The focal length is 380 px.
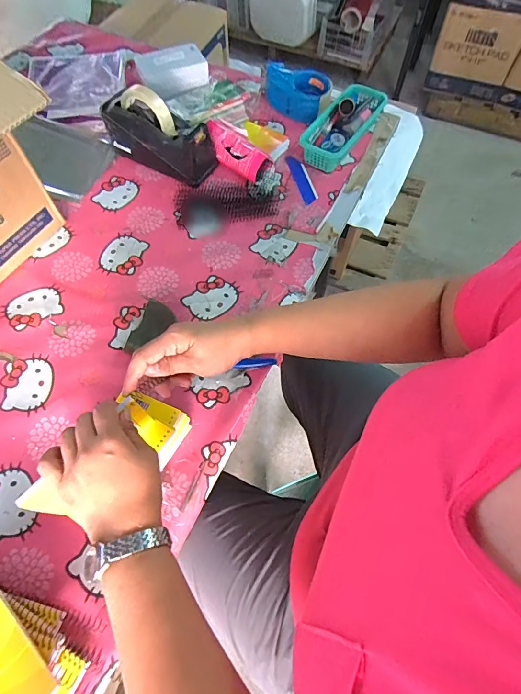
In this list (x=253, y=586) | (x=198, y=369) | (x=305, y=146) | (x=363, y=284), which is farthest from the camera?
(x=363, y=284)

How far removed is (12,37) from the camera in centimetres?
124.3

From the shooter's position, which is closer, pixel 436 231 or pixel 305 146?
pixel 305 146

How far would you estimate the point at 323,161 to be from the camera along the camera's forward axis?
2.395 ft

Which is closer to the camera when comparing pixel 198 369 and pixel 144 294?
pixel 198 369

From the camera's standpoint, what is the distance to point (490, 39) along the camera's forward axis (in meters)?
1.56

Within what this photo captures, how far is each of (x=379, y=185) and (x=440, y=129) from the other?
1.00 meters

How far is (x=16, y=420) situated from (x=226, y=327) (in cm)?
33.9

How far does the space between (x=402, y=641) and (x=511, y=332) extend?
7.11 inches

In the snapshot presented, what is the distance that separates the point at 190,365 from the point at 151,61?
0.72 meters

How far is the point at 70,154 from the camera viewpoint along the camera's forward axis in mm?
756

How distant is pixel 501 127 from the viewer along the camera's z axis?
1.77m

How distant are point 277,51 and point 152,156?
5.686 feet

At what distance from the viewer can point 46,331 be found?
0.58 metres

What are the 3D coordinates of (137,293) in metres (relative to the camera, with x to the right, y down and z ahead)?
(-0.197, -0.086, 0.612)

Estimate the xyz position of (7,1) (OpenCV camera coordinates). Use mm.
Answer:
(-803, -1097, 1213)

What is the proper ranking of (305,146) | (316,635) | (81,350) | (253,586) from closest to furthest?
(316,635) → (253,586) → (81,350) → (305,146)

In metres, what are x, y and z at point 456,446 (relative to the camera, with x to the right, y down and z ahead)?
(0.117, 0.059, 0.228)

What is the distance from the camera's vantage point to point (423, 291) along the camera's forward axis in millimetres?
397

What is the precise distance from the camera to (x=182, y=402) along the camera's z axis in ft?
1.73

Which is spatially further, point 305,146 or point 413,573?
point 305,146

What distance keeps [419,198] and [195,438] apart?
1.47m

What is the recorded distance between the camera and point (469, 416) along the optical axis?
0.23m
